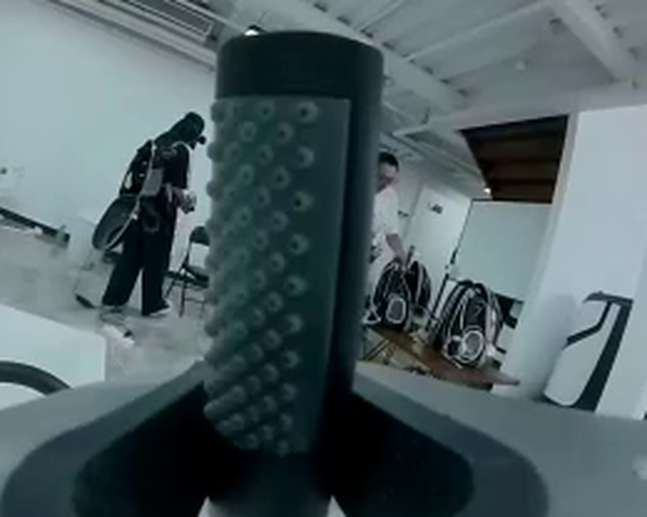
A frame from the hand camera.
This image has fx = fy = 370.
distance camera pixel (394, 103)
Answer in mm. 3985 mm
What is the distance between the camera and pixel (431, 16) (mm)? 2466 mm
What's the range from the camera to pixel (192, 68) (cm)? 367.5 cm
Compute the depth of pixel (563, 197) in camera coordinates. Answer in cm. 271.2 cm
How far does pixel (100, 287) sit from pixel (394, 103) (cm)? 355.6 cm
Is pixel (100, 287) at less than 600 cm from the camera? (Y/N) Y
